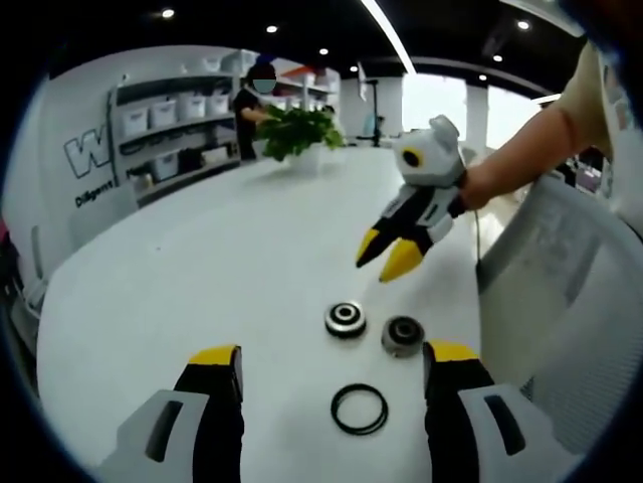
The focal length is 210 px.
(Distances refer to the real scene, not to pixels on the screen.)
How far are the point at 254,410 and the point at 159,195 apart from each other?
2560 mm

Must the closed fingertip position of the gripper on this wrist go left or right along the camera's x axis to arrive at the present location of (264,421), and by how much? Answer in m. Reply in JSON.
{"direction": "left", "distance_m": 0.056}

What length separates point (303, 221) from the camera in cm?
43.8

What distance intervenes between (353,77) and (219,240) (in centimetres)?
543.2

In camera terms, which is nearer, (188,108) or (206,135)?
(188,108)

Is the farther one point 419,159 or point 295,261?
point 295,261

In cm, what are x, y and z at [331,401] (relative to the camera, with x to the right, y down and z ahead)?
(0.1, 12.8, 14.4)

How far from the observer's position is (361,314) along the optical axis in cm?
20.8

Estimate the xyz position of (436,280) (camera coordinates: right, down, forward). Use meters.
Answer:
(0.149, 0.046, 0.268)

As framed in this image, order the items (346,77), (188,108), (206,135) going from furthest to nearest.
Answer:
(346,77)
(206,135)
(188,108)

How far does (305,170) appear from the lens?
32.52 inches

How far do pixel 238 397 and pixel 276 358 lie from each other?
0.11 metres

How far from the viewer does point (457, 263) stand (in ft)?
0.97

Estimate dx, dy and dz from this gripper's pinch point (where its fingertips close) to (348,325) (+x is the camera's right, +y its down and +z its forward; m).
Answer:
(0.015, 0.017, 0.081)

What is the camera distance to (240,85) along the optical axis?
1.89 metres

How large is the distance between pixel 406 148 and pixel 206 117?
2.25 metres

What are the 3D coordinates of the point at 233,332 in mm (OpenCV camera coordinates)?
(-106, 94, 206)

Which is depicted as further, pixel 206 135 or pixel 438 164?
pixel 206 135

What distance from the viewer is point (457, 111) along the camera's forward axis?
3.45 meters

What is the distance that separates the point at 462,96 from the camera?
3.22 metres

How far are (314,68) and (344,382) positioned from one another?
479.7 cm

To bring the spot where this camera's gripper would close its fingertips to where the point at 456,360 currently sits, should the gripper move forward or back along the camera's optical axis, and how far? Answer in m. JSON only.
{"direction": "back", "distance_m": 0.039}

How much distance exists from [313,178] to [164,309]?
654 mm

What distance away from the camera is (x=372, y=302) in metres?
0.24

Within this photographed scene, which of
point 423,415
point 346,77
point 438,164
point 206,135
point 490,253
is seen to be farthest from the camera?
point 346,77

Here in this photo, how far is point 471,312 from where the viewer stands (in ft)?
0.69

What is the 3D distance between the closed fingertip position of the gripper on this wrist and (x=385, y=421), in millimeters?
90
